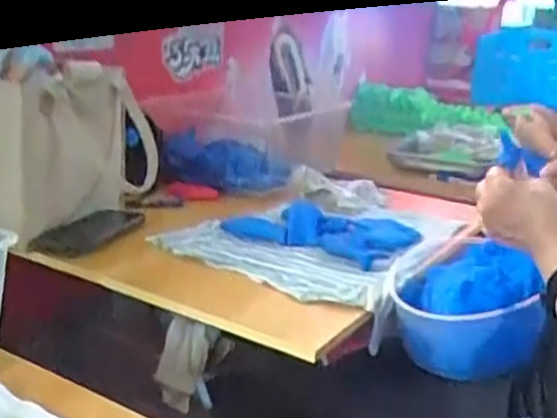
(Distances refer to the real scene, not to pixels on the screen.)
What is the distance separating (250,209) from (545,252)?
60.0 cm

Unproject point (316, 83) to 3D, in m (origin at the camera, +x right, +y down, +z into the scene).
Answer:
(0.096, -0.313, 1.743)

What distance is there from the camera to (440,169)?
1533 mm

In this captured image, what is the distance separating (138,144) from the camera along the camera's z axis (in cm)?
104.1

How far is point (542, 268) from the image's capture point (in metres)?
0.764

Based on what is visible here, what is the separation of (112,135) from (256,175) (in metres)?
0.376

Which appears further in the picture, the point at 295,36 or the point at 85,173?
the point at 295,36

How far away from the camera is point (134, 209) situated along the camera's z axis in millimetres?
1073

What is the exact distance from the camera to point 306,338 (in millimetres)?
852

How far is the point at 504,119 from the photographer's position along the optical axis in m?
1.580

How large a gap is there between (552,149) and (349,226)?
2.026 feet

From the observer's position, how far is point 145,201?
1070mm

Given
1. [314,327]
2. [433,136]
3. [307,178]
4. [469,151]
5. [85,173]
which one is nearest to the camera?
[314,327]

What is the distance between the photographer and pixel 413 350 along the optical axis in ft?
2.654

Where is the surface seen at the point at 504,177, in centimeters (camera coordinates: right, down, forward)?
(23.6, -3.3, 72.3)

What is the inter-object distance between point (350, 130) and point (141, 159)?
1.065 m

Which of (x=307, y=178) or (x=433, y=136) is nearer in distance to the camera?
(x=307, y=178)

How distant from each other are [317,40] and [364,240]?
2.879 feet

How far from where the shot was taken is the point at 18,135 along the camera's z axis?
34.80 inches

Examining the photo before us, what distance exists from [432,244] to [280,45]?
81.4cm

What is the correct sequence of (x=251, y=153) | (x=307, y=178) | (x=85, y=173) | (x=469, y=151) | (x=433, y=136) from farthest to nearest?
(x=433, y=136) → (x=469, y=151) → (x=251, y=153) → (x=307, y=178) → (x=85, y=173)

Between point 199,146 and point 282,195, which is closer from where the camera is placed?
point 282,195

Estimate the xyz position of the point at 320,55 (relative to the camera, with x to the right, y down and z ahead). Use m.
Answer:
(0.107, -0.387, 1.759)
